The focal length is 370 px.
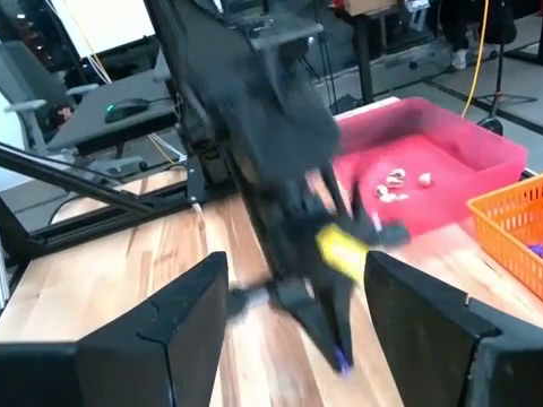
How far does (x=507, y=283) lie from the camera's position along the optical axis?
0.363 meters

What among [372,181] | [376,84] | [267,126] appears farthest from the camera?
[376,84]

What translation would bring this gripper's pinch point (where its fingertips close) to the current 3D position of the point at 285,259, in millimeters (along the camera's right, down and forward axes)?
(1, 24, 170)

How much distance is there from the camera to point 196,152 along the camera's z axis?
60.6 cm

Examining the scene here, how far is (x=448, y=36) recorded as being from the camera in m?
2.889

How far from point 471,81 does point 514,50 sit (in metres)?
0.664

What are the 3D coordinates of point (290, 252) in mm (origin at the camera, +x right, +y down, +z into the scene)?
(14, 36, 272)

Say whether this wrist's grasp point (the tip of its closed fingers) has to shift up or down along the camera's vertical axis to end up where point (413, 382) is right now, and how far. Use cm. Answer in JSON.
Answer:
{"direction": "down", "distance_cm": 2.0}

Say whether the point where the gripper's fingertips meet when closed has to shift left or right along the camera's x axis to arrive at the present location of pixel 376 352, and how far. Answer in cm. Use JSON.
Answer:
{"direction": "right", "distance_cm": 8.7}

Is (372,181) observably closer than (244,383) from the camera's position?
No

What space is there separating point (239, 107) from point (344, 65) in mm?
3560

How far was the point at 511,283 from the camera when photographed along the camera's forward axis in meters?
0.362

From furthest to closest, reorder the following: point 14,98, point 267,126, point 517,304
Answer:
point 14,98, point 517,304, point 267,126

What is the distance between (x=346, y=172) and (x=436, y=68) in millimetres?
3070

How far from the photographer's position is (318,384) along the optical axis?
1.071ft

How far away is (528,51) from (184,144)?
3386 mm

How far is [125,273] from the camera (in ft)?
1.741

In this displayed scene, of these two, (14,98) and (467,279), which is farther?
(14,98)

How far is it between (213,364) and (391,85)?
3.355 meters

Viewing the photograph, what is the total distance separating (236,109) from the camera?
0.225 metres

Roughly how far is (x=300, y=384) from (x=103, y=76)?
2983 mm

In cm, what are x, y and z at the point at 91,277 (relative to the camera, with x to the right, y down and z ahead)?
(-26.9, 11.0, 54.0)

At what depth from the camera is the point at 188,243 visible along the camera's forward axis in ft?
1.812

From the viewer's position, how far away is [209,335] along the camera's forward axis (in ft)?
0.268

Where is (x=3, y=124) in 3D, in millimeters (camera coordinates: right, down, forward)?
(-2093, -614, 2812)

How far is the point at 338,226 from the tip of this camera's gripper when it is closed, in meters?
0.154

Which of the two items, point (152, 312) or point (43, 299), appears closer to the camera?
point (152, 312)
